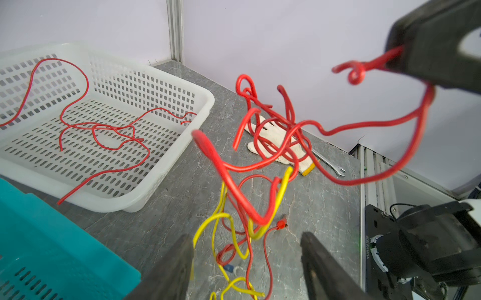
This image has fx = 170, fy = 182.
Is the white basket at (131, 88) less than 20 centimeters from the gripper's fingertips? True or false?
false
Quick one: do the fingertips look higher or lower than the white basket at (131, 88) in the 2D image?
lower
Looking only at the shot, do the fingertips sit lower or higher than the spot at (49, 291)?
higher
